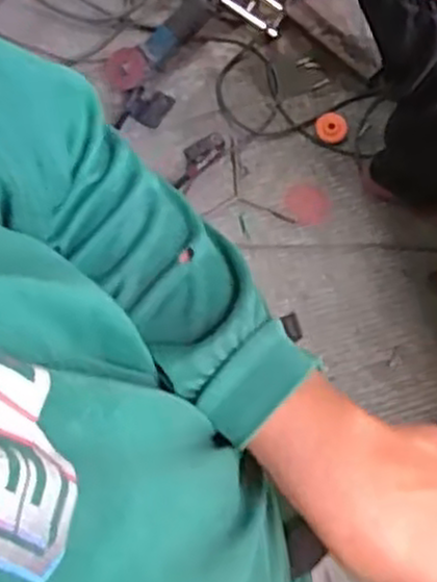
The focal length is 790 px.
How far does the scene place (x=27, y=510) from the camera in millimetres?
242

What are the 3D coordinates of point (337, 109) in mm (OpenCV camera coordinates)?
(253, -384, 1630)

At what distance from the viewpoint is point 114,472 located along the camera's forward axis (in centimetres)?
29.3

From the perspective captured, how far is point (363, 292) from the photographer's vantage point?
155.8 centimetres

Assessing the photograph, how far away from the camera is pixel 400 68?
35.93 inches

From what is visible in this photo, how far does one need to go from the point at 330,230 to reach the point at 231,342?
123.6 cm

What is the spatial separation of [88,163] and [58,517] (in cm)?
21.7

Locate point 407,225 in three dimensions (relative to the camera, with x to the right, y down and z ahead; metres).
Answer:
(0.383, -0.133, 1.566)

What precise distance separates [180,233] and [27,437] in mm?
194

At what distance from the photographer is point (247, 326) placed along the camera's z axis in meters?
0.399

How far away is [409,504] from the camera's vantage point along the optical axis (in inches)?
14.73

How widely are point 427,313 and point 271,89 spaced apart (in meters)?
0.597

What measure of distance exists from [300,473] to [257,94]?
1417 millimetres

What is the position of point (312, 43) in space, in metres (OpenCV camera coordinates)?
(0.203, -0.536, 1.653)

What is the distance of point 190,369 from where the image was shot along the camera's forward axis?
394 mm

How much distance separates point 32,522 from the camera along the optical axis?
24.4cm

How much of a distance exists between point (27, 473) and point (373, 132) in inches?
58.02

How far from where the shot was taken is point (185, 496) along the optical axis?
338 mm
